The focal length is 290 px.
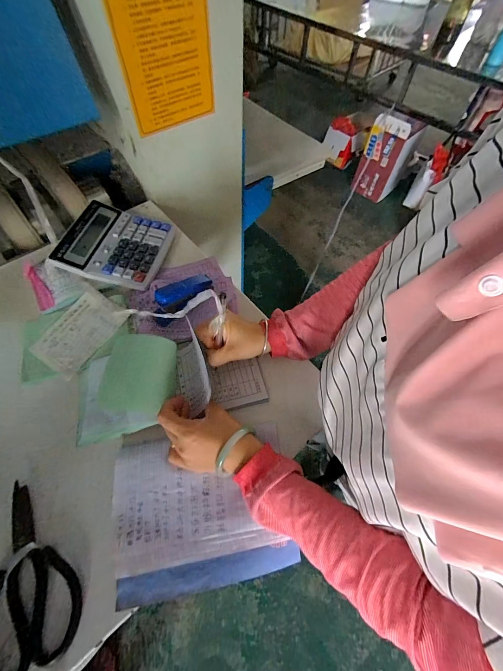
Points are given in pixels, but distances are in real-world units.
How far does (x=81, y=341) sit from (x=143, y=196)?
1.214ft

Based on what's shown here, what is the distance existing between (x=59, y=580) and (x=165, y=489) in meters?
0.13

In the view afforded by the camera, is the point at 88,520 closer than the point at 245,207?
Yes

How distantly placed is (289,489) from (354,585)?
9.3 cm

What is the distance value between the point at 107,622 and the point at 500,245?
472 mm

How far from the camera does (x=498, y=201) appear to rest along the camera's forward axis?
0.16 m

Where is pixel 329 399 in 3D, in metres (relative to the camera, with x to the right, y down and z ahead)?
(0.090, 0.074, 0.329)

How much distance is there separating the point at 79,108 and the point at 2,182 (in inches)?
9.52

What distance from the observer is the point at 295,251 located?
174.7cm

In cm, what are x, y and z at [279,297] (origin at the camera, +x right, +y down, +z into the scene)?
(16.3, -22.2, 164.8)

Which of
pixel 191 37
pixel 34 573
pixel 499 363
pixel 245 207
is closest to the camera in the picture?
pixel 499 363

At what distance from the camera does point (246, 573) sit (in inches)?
12.92

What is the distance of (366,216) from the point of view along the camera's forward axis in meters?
1.91

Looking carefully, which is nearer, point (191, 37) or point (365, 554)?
point (365, 554)

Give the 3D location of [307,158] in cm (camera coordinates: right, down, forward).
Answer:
(21.6, -68.6, 110.7)

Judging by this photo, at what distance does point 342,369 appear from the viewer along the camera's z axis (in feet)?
1.00

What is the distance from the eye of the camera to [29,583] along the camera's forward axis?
0.31 metres

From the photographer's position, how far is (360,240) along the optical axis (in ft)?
5.96

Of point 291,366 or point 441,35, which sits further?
point 441,35

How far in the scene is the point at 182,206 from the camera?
0.66 m

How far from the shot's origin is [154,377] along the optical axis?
0.39 metres

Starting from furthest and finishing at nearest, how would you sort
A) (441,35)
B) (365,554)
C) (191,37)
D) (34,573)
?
(441,35) > (191,37) > (34,573) > (365,554)

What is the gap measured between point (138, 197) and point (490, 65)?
192.0 centimetres
